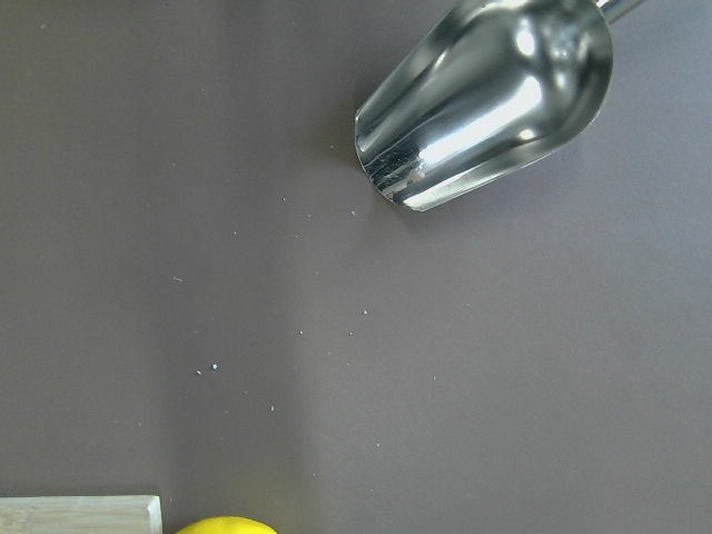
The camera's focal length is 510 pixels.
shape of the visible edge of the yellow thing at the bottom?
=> Rounded, curved
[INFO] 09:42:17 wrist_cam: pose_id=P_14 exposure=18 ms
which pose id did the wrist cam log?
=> The logged pose id is P_14.
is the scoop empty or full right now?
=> Empty
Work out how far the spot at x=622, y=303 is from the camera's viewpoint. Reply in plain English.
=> It's roughly 325 millimetres from the lens.
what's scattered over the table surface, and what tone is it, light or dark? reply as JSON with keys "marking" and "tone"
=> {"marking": "small specks", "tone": "light"}
